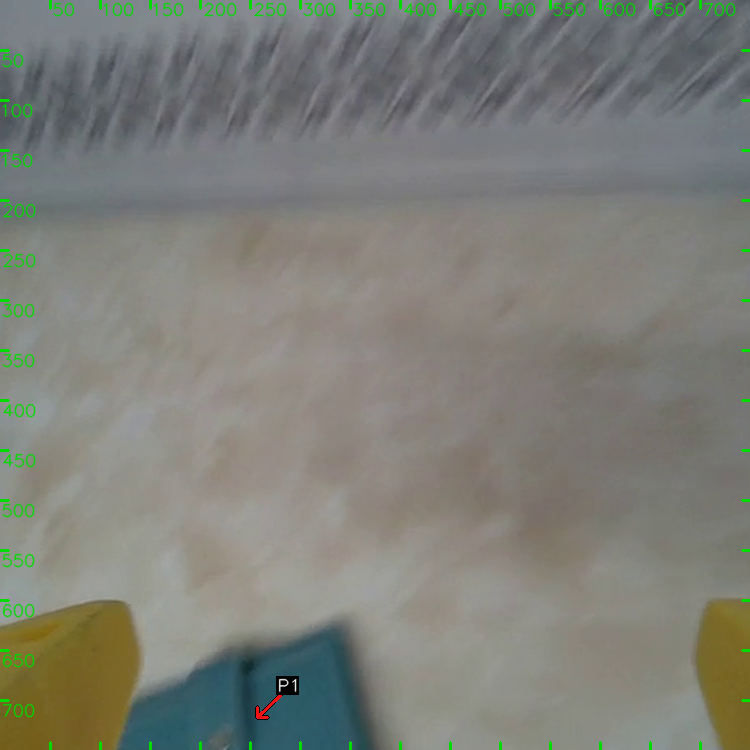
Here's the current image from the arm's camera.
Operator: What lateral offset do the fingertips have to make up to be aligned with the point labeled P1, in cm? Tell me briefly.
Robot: From here, 6.3 cm to the left.
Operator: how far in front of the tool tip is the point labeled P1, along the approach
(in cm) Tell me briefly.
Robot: Approximately 10.2 cm.
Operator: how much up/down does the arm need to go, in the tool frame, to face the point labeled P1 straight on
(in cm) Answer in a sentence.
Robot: Jog 15.5 cm down.
